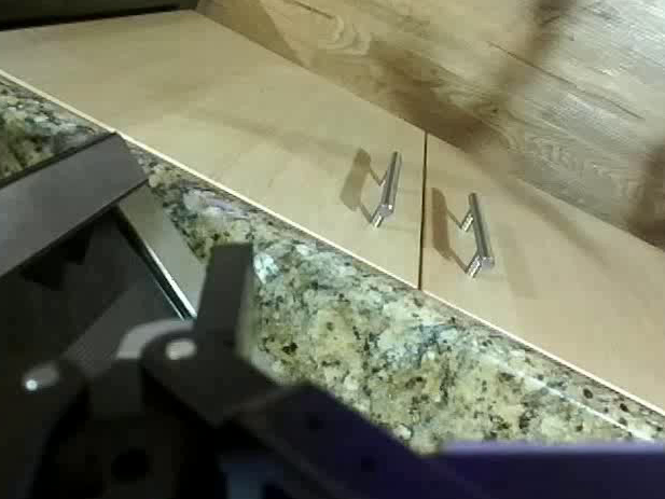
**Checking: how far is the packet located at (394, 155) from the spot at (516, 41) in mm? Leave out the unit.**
no packet in view

**How far is the speckled countertop located at (383, 336) from where the picture was taken in mm? Leave out the unit.**
481

**ok so the spot at (230, 229) and the spot at (63, 278), which one is further away from the camera in this shot**
spot at (230, 229)

**Figure out the depth difference between the spot at (478, 17) and the closer spot at (403, 314)
Measure in mm. Leave out the unit.**
766

